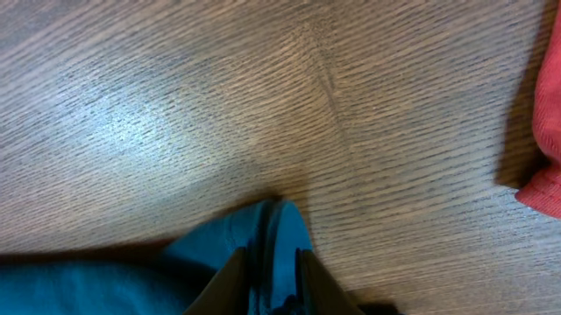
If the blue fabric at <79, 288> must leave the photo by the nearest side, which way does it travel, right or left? left
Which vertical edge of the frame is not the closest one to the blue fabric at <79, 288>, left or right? right
